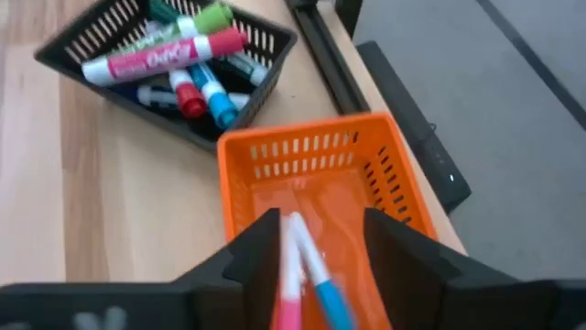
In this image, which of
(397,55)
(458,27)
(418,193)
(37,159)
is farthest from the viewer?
(458,27)

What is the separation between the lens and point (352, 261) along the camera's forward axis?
20.7 cm

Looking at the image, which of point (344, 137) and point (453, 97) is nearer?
point (344, 137)

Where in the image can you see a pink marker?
(288, 274)

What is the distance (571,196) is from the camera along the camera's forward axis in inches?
45.46

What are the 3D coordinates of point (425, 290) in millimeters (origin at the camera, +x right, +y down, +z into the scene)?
(29, 27, 65)

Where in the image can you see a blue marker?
[322, 274]

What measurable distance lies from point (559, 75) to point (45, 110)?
194.0 cm

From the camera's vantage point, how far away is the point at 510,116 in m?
1.30

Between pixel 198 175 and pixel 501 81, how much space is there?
1615 millimetres

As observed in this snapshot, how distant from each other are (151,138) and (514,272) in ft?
4.03

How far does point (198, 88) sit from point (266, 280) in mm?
182

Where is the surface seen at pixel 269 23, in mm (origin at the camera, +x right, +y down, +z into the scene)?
(-18, -109, 225)

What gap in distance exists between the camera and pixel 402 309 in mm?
76

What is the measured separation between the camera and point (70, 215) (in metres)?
0.21

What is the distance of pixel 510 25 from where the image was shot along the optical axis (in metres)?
1.55

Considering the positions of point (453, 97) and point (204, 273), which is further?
point (453, 97)

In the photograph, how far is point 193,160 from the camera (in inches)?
9.31

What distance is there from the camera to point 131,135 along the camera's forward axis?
0.798ft
